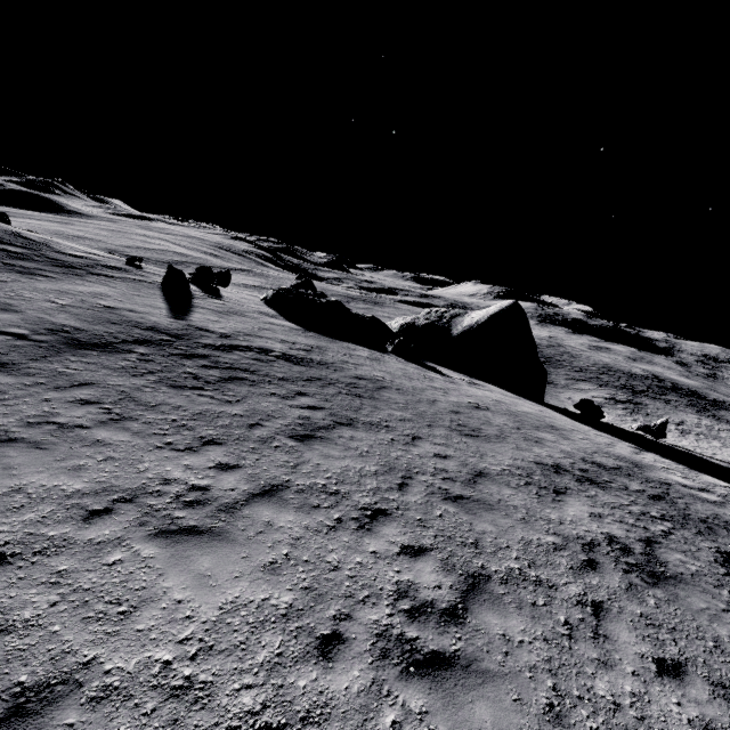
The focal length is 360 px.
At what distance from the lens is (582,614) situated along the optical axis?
6168 mm

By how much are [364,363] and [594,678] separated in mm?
13827

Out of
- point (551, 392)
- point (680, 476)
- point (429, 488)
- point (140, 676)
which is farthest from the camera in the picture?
point (551, 392)

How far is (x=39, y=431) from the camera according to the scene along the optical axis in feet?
24.1

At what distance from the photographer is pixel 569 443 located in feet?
48.2

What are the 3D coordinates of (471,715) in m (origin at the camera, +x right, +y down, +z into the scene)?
(1.26, 4.13, 4.30)

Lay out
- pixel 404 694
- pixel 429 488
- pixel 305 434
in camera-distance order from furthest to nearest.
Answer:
1. pixel 305 434
2. pixel 429 488
3. pixel 404 694

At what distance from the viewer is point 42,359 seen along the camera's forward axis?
10234 mm

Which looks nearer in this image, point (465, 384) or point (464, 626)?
point (464, 626)

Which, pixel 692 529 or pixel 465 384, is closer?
pixel 692 529

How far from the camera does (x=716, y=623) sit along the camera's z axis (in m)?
6.71

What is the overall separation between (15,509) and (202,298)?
1804 centimetres

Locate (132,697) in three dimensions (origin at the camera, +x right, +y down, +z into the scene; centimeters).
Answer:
(-236, 338, 371)

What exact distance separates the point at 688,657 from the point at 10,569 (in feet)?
32.7

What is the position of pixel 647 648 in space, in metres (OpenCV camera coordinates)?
(4.50, 4.52, 5.82)

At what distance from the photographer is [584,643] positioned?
562 centimetres

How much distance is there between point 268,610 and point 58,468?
4706 mm

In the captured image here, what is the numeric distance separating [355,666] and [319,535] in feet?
7.19

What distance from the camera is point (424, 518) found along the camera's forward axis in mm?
7617

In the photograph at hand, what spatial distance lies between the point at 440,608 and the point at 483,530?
2446 mm

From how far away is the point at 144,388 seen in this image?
33.1 feet

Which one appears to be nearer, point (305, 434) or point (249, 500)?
point (249, 500)

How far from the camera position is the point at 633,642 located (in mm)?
5863
